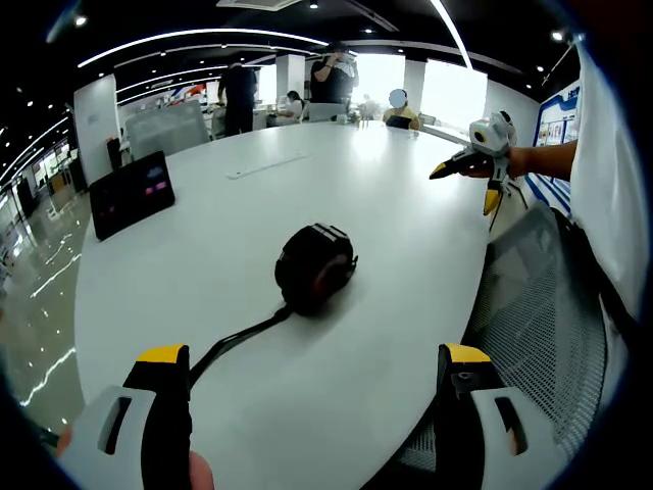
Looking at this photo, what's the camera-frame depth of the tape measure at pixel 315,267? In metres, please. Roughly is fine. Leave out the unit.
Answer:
0.19
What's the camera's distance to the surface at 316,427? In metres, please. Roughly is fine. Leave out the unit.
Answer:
0.15
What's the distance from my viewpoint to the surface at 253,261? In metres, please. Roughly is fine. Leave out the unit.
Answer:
0.30
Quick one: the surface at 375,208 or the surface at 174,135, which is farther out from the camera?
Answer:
surface at 174,135
